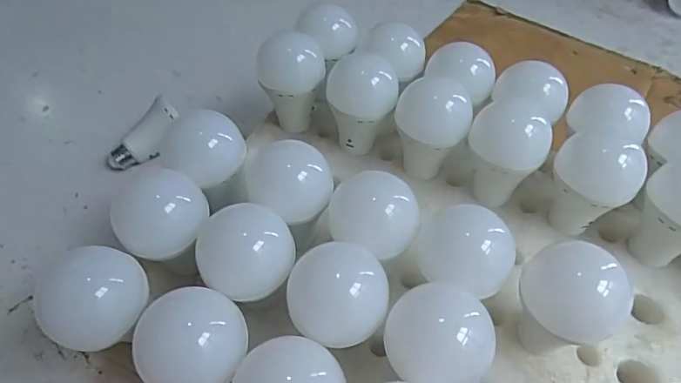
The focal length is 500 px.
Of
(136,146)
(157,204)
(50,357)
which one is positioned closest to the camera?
(157,204)

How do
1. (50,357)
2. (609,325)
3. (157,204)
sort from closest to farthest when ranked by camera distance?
(609,325), (157,204), (50,357)

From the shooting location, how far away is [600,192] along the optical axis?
39.3cm

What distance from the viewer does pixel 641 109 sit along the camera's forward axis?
431mm

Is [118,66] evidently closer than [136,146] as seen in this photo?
No

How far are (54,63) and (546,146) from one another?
25.88 inches

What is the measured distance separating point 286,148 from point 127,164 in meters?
0.264

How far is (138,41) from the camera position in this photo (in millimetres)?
754

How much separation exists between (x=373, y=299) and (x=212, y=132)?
0.189 m

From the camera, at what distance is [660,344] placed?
0.379 meters

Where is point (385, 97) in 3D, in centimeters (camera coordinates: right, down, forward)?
(4.0, -8.4, 44.8)

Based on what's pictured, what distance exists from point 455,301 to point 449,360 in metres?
0.035

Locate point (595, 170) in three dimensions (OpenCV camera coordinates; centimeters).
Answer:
(20.1, -1.7, 39.2)

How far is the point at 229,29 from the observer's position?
2.611 feet

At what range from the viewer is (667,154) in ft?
1.370

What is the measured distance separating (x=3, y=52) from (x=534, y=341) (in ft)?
2.542

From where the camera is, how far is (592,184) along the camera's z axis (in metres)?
0.393

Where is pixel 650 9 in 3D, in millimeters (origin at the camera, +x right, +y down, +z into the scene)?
(523, -308, 839)

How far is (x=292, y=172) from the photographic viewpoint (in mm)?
371

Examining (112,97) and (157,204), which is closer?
(157,204)

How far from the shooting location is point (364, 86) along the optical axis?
44.5 centimetres

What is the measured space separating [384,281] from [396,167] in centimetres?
18.9

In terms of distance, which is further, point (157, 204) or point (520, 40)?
point (520, 40)
